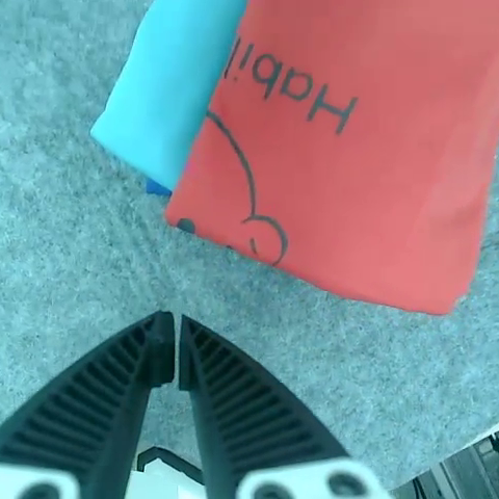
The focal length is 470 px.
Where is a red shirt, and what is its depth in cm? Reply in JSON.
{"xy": [352, 156], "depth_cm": 20.3}
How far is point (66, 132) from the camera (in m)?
0.25
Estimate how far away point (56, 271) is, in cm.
26.0
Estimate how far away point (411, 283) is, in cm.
21.2
